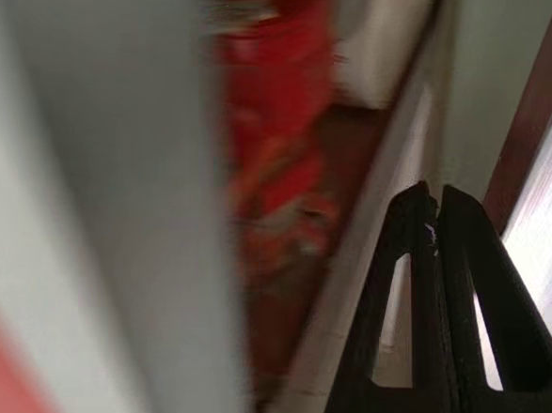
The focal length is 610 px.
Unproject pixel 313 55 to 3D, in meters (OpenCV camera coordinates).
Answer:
(0.021, -0.080, 0.325)

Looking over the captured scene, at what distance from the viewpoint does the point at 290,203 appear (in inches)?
15.83

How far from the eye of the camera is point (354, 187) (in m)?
0.486

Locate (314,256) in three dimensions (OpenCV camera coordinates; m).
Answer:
(0.029, 0.036, 0.438)

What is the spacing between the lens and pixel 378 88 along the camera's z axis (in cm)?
50.8

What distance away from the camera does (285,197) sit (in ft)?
1.298

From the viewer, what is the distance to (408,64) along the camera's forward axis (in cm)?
59.8

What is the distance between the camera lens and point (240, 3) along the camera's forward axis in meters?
0.315

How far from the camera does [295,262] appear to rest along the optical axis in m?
0.434

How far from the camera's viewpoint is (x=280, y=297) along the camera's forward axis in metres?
0.424

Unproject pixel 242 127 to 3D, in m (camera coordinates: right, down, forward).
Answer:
(-0.017, -0.044, 0.345)

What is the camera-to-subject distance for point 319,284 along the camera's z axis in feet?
1.409
